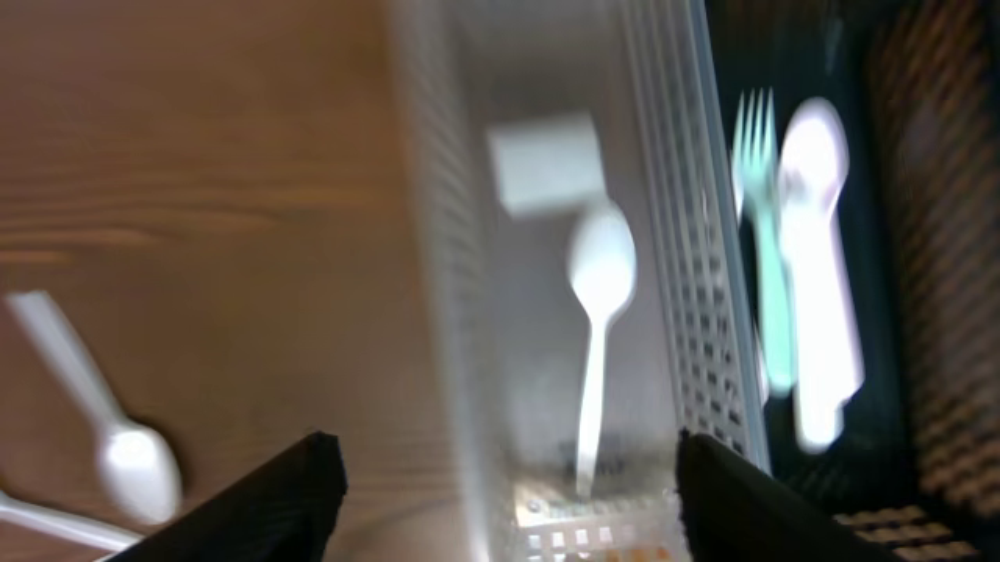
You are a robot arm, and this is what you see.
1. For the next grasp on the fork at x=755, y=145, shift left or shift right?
right
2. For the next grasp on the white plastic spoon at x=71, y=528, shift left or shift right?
left
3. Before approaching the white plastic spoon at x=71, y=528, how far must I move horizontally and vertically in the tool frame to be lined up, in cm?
left 27.6 centimetres, down 20.9 centimetres
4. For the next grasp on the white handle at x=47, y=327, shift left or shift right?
left
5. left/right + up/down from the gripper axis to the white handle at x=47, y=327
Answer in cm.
left 29.3 centimetres, down 9.5 centimetres
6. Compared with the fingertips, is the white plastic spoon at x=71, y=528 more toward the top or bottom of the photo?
bottom
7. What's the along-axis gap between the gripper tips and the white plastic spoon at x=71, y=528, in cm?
~14.6 centimetres
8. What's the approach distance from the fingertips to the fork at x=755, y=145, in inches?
~9.0 inches
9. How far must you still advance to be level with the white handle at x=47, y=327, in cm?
~20.4 centimetres
